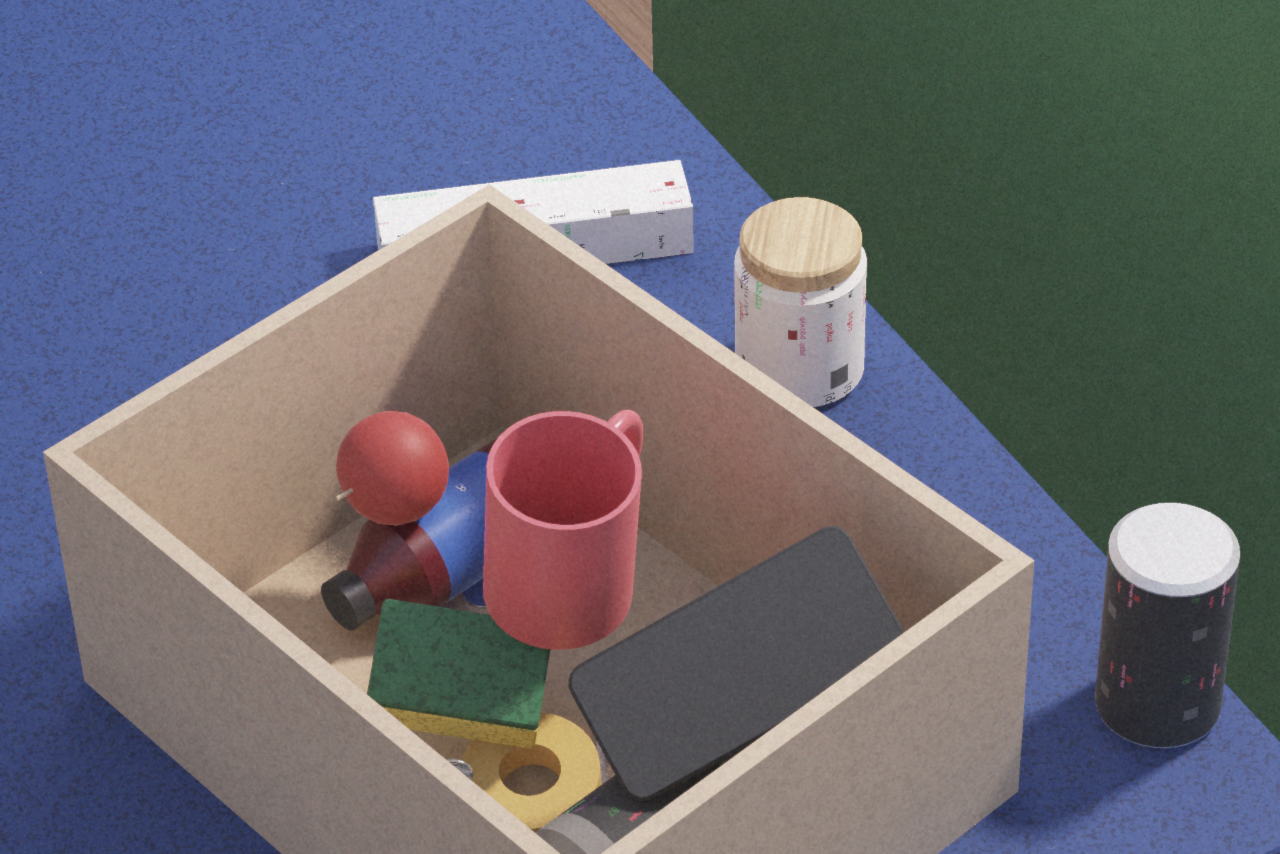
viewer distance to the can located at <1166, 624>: 1.91 metres.
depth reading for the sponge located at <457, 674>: 1.93 metres.
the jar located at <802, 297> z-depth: 2.11 metres.
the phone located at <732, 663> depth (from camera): 1.87 metres.
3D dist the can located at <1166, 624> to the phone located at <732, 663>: 0.22 metres.
